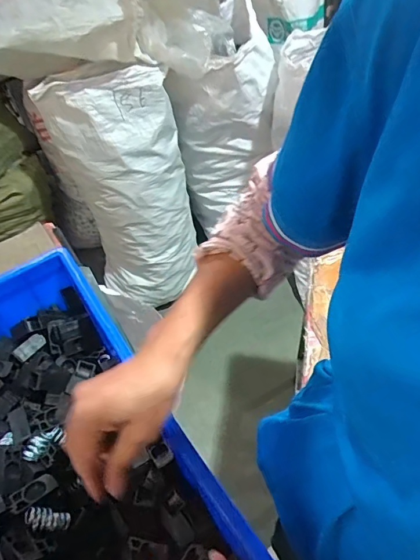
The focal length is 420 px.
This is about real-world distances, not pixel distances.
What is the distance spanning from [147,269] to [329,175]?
121.8 centimetres

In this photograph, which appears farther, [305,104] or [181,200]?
[181,200]

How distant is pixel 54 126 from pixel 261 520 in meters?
1.139

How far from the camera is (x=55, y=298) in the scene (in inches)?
22.65

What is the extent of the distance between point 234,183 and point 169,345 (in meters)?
1.368

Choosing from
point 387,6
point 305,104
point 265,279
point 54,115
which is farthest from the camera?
point 54,115

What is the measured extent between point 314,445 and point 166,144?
1.078 metres

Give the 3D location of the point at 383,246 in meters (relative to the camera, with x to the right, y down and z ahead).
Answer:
(0.088, -0.017, 0.213)

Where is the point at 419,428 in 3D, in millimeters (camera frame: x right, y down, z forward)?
(96, 68, 194)

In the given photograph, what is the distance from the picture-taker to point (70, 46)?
950mm

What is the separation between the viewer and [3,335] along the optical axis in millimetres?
553

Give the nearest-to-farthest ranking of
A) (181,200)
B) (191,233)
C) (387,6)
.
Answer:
(387,6) < (181,200) < (191,233)

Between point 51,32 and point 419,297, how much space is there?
94.1 cm

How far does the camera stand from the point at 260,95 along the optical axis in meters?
1.338

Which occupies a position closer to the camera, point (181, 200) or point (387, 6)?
point (387, 6)

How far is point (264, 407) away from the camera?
4.641ft

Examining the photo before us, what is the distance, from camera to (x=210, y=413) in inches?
53.39

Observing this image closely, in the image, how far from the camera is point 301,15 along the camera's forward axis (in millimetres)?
1817

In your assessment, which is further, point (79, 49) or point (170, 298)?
point (170, 298)

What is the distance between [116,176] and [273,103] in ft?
2.012

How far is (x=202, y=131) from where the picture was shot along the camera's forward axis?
52.93 inches

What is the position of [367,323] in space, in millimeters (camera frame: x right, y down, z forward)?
(85, 23, 227)

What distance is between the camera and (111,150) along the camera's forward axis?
3.651ft
